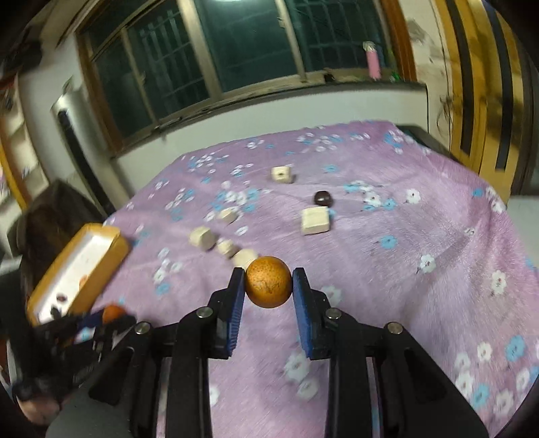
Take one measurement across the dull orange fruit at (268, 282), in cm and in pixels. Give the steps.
Actual size ≈ 3.1 cm
Opposite edges: (268, 256), (268, 308)
Size in pixels = 308 - 256 = 52 px
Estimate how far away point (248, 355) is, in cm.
16.1
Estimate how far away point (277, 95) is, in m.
1.097
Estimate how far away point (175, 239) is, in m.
0.332
